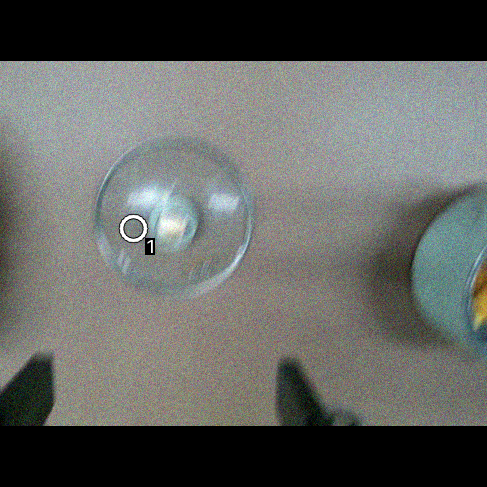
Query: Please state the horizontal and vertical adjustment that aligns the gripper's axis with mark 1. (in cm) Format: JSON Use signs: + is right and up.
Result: {"right_cm": -7.8, "up_cm": 3.8}
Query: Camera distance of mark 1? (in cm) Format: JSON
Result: {"estimate_cm": 59.1}
